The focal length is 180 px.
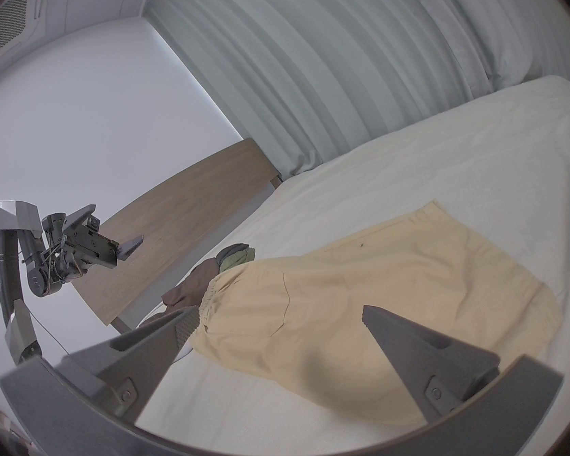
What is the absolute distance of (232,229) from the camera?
3.581 feet

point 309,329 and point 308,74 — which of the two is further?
point 308,74

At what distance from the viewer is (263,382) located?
17.1cm

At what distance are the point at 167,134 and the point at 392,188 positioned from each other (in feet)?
4.35

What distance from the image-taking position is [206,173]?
41.38 inches

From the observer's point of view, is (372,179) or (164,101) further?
(164,101)

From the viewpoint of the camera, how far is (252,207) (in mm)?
1219

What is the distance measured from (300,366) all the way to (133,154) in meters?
1.30

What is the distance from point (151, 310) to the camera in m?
0.68

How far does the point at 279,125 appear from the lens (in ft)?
3.69

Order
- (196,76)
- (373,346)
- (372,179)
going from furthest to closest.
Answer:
(196,76) > (372,179) > (373,346)

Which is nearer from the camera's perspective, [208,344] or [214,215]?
[208,344]

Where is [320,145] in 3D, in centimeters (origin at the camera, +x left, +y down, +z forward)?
(-24.2, -55.3, 110.6)

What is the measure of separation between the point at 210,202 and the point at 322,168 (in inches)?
28.15

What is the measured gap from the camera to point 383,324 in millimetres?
73

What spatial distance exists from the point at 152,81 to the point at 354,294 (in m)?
1.78

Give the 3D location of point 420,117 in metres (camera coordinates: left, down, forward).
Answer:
(-0.702, -0.558, 0.673)

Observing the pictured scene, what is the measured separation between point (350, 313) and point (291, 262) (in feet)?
0.47

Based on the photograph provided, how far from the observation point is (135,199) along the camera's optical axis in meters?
0.76

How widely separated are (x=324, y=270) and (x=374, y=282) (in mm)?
76

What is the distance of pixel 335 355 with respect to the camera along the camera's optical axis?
0.14 m

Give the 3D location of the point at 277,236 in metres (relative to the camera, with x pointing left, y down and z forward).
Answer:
(0.024, 0.027, 0.552)

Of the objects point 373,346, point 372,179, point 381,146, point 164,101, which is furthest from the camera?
point 164,101
